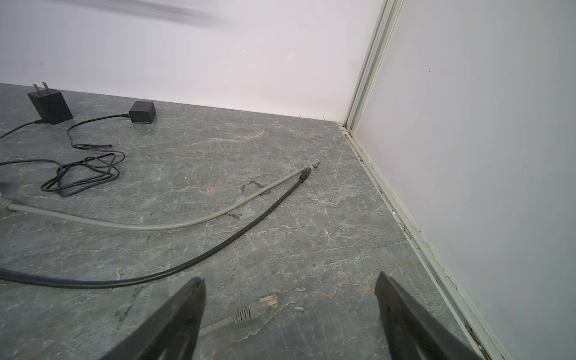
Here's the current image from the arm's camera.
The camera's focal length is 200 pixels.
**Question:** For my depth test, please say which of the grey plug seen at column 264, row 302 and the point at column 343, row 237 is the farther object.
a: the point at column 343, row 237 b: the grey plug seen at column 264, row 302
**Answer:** a

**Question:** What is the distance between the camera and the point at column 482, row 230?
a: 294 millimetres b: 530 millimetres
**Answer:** a

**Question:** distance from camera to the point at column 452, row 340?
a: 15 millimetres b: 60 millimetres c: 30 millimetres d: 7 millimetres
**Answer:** b

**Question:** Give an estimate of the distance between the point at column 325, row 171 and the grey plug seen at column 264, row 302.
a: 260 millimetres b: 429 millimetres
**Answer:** a

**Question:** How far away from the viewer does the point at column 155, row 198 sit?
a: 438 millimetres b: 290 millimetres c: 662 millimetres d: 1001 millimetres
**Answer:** b

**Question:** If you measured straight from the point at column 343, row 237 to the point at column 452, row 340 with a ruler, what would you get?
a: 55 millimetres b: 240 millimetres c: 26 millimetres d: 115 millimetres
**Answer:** b

